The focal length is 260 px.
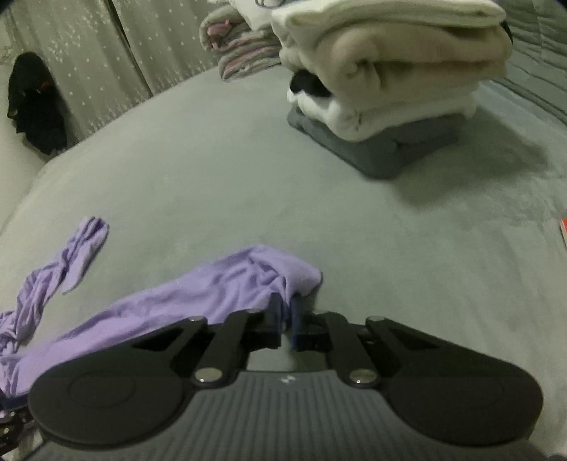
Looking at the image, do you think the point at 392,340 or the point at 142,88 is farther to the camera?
the point at 142,88

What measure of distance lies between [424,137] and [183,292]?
0.25 m

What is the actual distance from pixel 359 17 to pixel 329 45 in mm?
30

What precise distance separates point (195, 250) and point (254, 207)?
69mm

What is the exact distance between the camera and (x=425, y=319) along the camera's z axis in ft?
0.44

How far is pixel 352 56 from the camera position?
0.13 metres

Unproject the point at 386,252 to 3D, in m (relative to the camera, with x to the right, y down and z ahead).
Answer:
(0.070, 0.011, 0.176)

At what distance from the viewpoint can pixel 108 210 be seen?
1.176 ft

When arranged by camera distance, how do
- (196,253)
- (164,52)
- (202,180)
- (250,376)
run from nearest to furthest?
(250,376), (196,253), (202,180), (164,52)

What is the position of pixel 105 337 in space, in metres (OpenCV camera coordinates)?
(-0.141, 0.078, 0.160)

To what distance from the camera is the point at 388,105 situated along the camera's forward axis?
0.625ft

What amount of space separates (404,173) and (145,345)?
0.24 metres

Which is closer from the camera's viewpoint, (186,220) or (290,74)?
(186,220)

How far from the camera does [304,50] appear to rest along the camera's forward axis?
167 millimetres

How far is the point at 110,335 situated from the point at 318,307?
0.513 ft

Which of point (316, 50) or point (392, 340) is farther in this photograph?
point (316, 50)

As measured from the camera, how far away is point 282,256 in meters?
0.16

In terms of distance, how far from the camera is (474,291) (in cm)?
13.2

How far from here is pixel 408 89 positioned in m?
0.16

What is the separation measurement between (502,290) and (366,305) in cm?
9.4

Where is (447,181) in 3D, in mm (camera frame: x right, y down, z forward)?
(144, -49, 201)

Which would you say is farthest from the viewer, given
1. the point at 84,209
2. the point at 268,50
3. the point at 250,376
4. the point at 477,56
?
the point at 268,50

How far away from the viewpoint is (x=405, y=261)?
0.543ft
